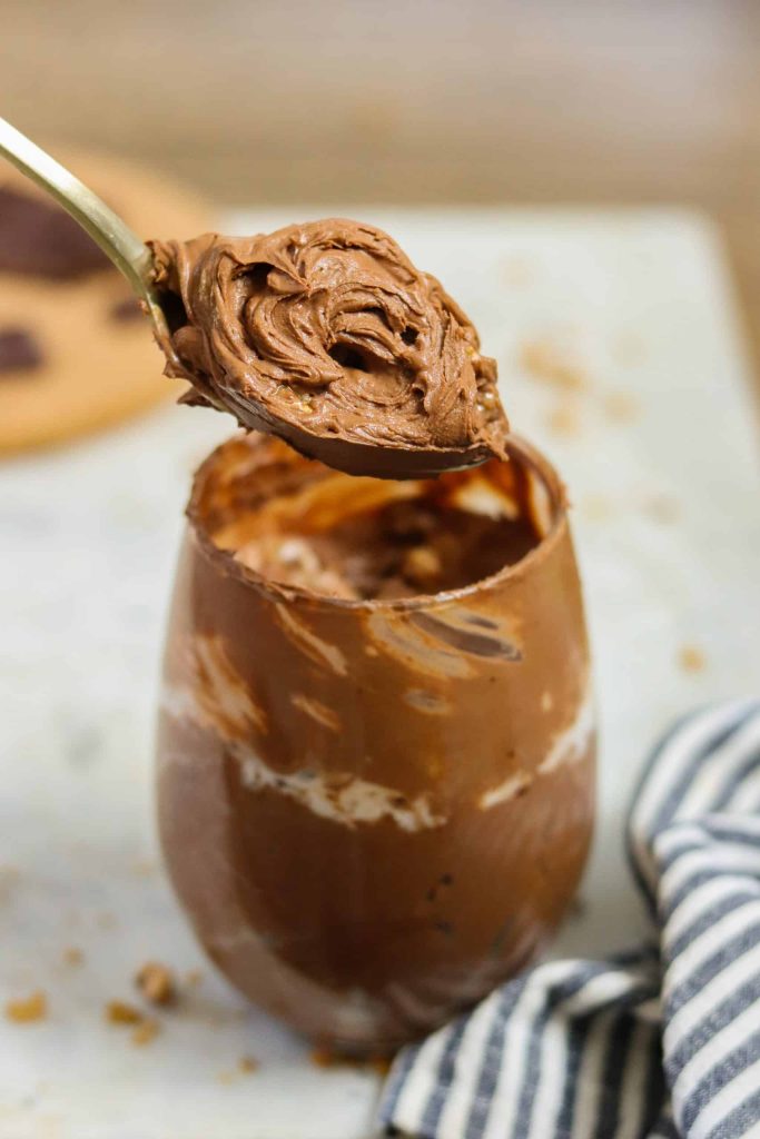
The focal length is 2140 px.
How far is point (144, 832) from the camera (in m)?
0.49
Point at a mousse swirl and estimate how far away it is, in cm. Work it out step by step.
Position in the image: (334, 348)
Edges: (156, 264), (505, 431)
Span in pixels = √((505 − 156)² + (431 − 264)²) = 387 px
Real span ≈ 6.8 cm
Distance from the camera = focal length × real span ÷ span in pixels = 2140 × 6.8 ÷ 387 = 37.6 cm
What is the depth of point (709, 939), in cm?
41.3
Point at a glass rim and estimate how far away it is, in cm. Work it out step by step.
Position in the image: (404, 602)
Edges: (208, 557), (564, 533)
Span in pixels = √((564 − 208)² + (557 − 533)²) = 357 px
Real span ≈ 6.4 cm
Distance from the camera = focal length × real span ÷ span in pixels = 2140 × 6.4 ÷ 357 = 38.4 cm
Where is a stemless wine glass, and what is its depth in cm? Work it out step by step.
Position in the image: (373, 764)
Edges: (359, 1051), (405, 491)
Span in pixels = √((405 − 359)² + (1051 − 491)²) = 562 px
Real span ≈ 10.4 cm
Distance from the camera = focal length × real span ÷ span in pixels = 2140 × 10.4 ÷ 562 = 39.6 cm
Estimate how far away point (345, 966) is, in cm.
40.3
